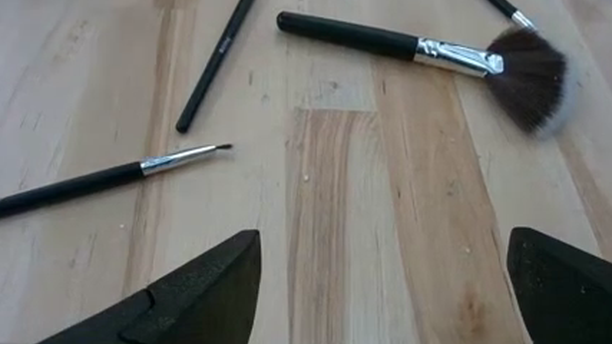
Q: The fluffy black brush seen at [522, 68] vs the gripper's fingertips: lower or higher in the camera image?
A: higher
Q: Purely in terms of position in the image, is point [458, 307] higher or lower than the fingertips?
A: lower
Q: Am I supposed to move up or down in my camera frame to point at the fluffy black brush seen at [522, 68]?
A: up
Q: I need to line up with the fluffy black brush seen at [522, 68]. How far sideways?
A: right: 0.077 m
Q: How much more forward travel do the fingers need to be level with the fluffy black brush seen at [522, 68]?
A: 0.135 m
